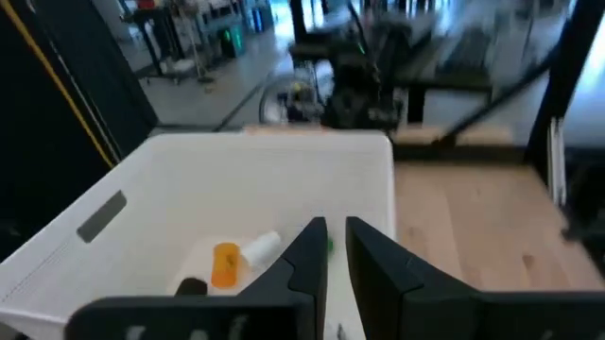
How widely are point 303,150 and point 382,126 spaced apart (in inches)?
5.69

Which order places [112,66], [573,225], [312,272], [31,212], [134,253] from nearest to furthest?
[312,272] < [134,253] < [573,225] < [31,212] < [112,66]

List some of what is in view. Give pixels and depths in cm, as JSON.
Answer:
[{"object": "basket floor", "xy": [203, 253], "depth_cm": 56.1}, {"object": "orange bottle", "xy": [225, 264], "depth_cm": 51.3}]

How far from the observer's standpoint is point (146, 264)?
466mm

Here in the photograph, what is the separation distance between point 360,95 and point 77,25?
2.460 m

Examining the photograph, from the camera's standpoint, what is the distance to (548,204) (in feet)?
1.992

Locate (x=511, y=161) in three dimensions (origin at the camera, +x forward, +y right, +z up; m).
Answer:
(0.726, 0.495, 0.027)

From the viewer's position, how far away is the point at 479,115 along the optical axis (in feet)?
2.222

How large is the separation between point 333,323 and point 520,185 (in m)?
0.522

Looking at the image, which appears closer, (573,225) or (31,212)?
(573,225)

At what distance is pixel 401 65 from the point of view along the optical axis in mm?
774

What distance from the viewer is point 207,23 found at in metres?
4.129

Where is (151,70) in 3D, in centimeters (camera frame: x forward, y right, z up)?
(379.9, -191.6, 128.8)

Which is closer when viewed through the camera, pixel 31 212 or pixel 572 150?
pixel 572 150

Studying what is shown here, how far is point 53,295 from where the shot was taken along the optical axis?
317mm

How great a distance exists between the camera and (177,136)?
0.476 meters

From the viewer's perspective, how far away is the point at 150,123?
2652 mm

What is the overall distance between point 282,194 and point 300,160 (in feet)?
0.241
